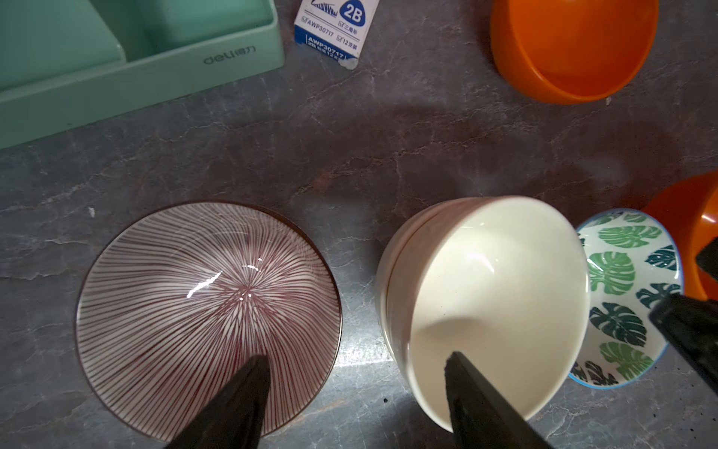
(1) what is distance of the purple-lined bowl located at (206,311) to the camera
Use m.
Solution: 0.155 m
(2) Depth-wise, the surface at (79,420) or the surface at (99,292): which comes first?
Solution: The surface at (99,292)
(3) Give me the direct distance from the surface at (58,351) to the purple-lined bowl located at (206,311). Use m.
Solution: 0.117 m
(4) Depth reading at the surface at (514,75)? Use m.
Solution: 0.173 m
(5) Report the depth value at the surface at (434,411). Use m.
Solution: 0.120 m
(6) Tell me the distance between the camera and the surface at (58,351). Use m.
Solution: 0.172 m
